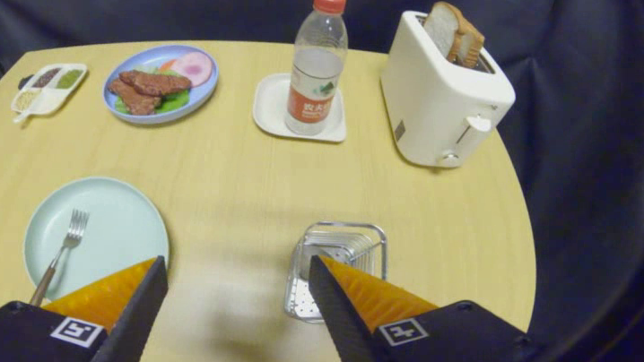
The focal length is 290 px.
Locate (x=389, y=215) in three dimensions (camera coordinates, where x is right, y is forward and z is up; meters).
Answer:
(0.089, 0.365, -0.052)

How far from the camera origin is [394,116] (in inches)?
16.52

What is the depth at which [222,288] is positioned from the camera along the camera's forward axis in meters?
0.282

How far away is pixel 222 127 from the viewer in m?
0.397

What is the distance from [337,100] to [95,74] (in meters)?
0.481

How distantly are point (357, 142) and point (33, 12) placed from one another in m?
0.944

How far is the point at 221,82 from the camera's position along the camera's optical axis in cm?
44.5

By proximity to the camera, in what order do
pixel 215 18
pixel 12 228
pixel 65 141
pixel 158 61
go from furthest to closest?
pixel 215 18 > pixel 158 61 > pixel 65 141 > pixel 12 228

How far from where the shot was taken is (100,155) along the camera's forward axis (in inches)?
12.92

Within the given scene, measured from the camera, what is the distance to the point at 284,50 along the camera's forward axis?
0.520 m

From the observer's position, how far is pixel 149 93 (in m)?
0.364

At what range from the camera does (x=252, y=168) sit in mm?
371

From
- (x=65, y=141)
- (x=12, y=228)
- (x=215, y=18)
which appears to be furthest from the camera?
(x=215, y=18)

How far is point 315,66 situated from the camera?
28.7 centimetres

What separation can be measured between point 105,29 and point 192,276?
737 mm

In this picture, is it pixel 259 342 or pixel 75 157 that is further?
pixel 75 157

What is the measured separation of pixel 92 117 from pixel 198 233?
303mm

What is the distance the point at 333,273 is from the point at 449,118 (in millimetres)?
259

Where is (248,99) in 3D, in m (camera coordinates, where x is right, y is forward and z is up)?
(-0.115, 0.433, 0.148)

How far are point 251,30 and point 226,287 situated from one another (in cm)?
62.9

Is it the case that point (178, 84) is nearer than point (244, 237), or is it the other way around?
point (244, 237)

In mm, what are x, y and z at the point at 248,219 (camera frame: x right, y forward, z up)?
(-85, 333, -54)
